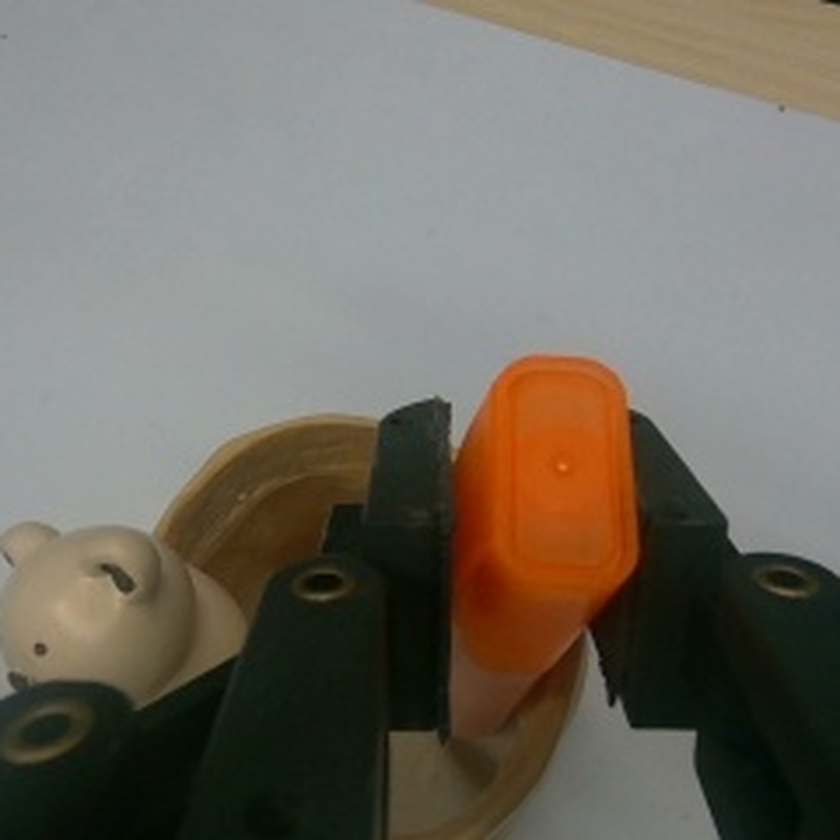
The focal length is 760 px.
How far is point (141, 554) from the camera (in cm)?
10.0
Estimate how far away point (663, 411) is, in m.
0.216
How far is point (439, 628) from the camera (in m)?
0.080
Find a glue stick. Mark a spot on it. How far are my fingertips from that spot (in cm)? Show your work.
Where the fingertips would meet: at (499, 463), depth ≈ 11.2 cm
Glue stick: at (547, 488), depth ≈ 7.9 cm
Forward = object depth - fingertip depth = 7.9 - 11.2 = -3.3 cm
Right of the fingertips ≈ 0.2 cm
Down from the fingertips ≈ 0.1 cm
Total distance = sqrt(forward^2 + right^2 + down^2) = sqrt((-3.3)^2 + 0.2^2 + 0.1^2) = 3.3 cm
